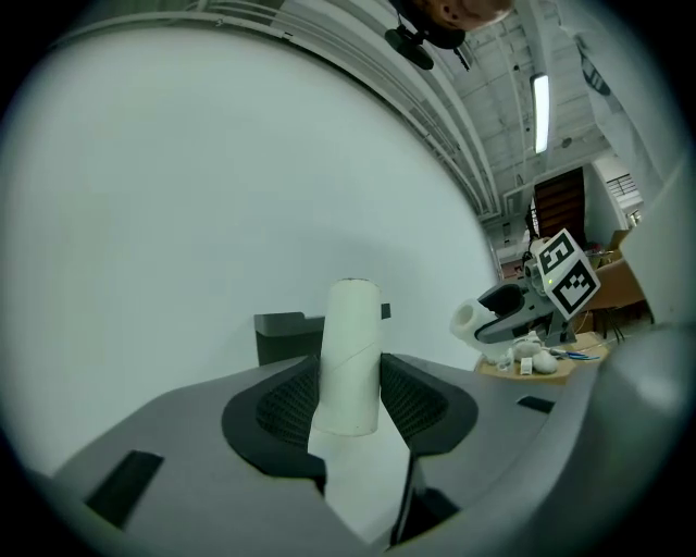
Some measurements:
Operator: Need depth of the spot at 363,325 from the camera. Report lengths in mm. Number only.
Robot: 102
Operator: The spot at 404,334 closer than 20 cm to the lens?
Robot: no
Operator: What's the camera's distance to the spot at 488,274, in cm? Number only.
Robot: 179.1
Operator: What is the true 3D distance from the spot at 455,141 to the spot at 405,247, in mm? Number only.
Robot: 1865
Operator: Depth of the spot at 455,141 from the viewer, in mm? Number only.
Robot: 1281
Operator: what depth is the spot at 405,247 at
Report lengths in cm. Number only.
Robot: 47.4
